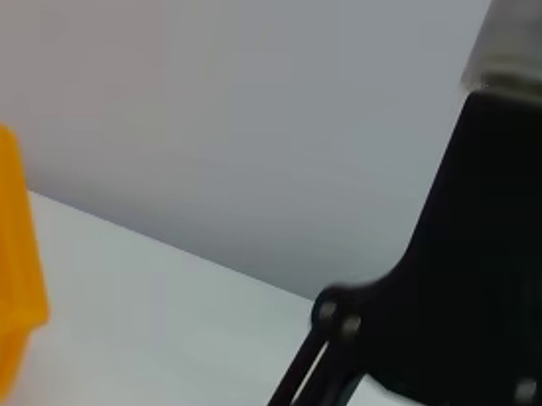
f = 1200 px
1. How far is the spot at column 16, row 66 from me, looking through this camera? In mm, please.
Roughly 820 millimetres from the viewpoint.
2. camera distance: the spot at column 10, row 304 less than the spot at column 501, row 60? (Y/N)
N
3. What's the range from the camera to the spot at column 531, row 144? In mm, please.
It's about 348 millimetres away.
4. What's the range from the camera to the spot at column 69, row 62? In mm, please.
That's 816 millimetres.
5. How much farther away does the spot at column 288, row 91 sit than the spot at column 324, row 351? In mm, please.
The gap is 442 millimetres.
